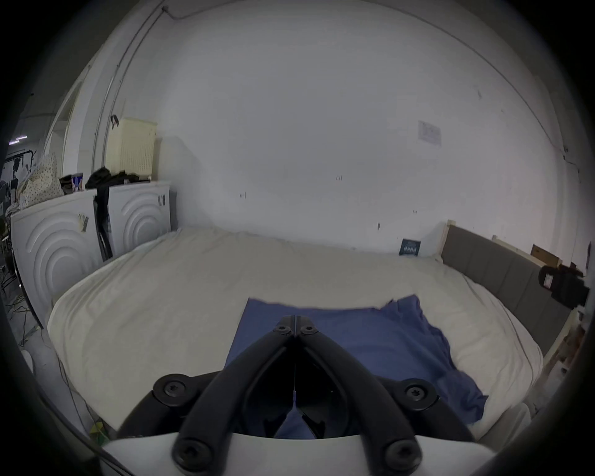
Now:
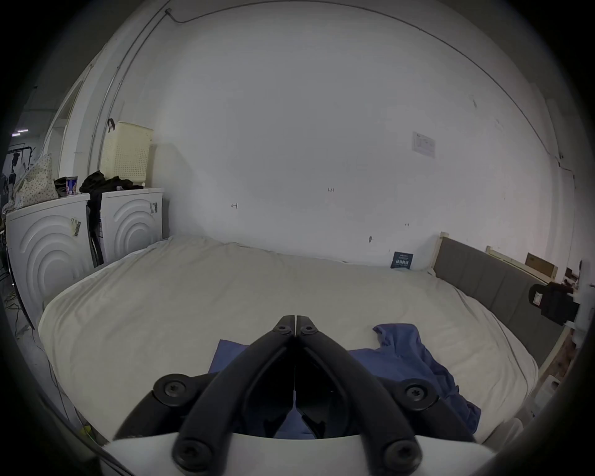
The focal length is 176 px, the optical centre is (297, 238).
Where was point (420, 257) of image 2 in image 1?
[427, 245]
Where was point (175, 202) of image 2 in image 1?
[183, 194]
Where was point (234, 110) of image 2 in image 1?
[240, 101]
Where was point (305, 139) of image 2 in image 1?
[312, 128]
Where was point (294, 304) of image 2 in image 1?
[307, 290]
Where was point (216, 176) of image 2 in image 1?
[223, 167]
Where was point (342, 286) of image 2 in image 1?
[352, 272]
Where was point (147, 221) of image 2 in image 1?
[155, 214]
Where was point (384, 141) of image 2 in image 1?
[390, 130]
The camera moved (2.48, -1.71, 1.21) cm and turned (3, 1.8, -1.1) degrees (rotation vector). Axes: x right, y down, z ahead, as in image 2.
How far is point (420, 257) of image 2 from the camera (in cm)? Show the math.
Same point in image 1: (427, 245)
Lens distortion: too large to triangulate
Depth by eye ≈ 113.2 cm
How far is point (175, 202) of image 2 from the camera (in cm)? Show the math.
Same point in image 1: (183, 194)
Lens distortion: too large to triangulate
Depth by eye ≈ 101.3 cm
